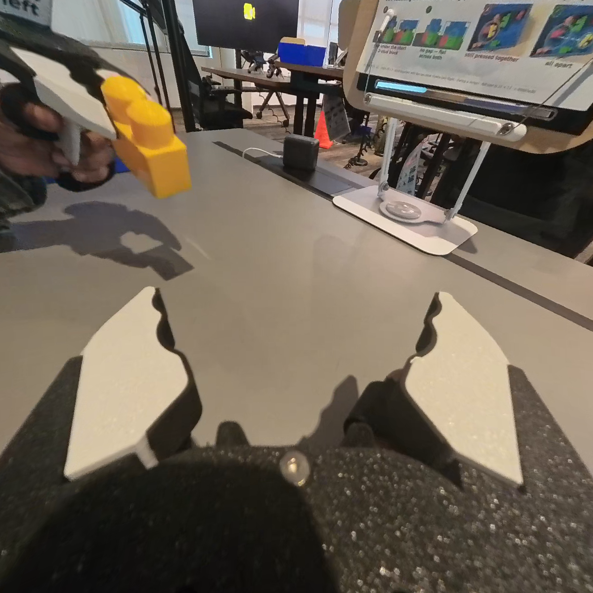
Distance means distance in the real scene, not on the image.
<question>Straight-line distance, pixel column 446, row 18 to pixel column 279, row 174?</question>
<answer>341 mm</answer>
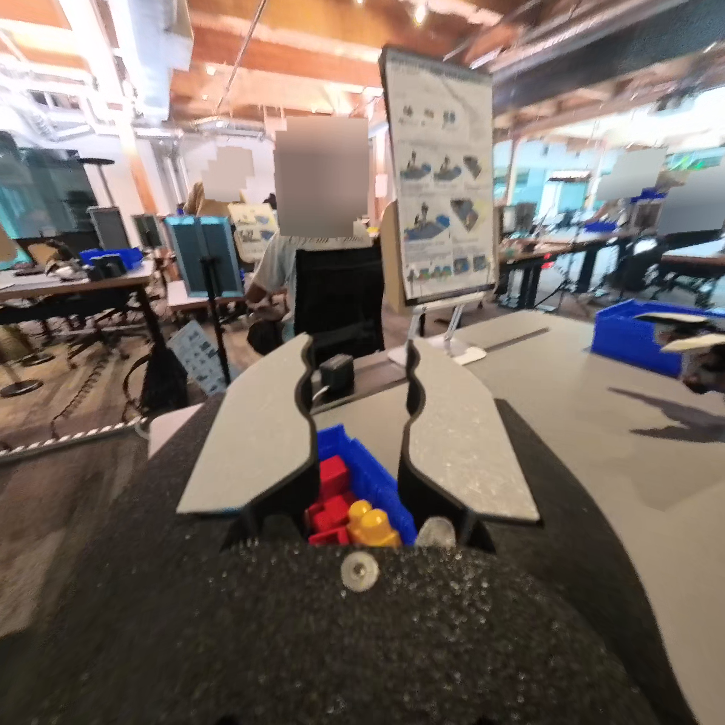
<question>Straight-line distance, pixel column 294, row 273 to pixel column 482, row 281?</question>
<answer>798 mm</answer>
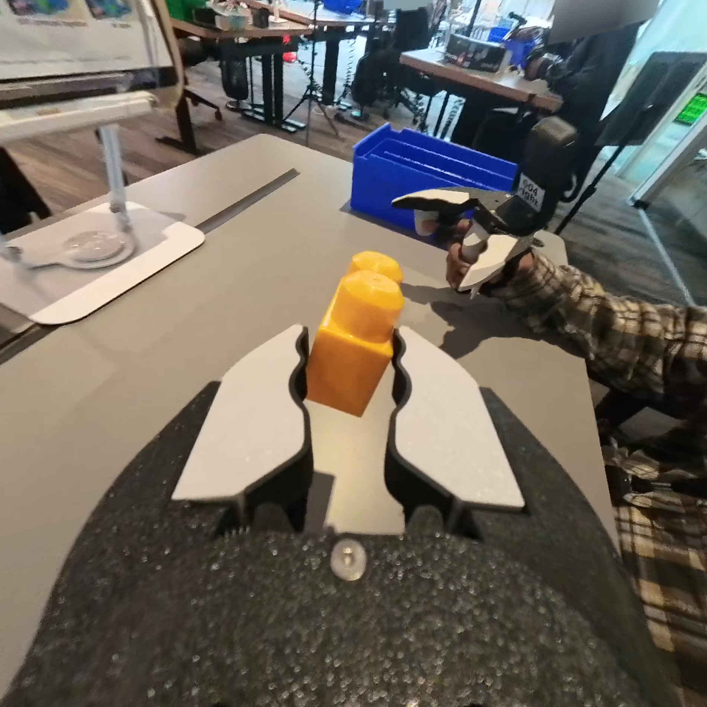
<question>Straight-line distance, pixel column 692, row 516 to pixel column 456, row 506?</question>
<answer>431 mm</answer>
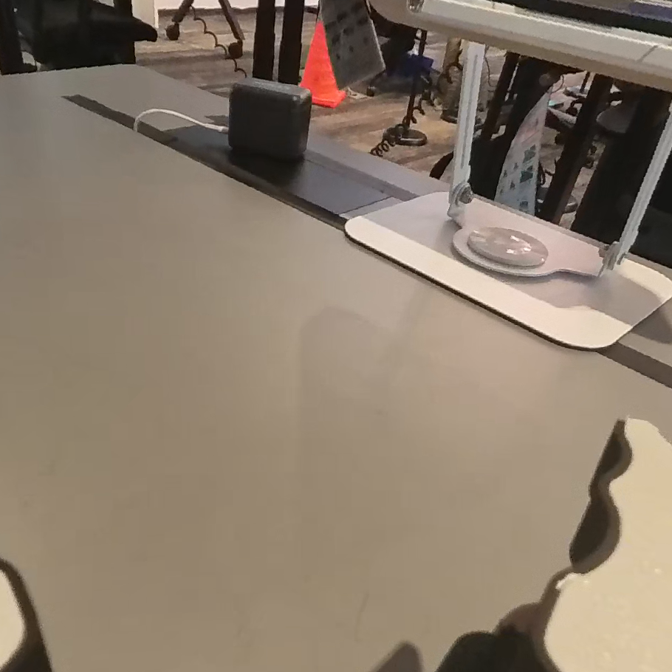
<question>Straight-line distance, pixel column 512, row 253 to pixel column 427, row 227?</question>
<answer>81 mm</answer>
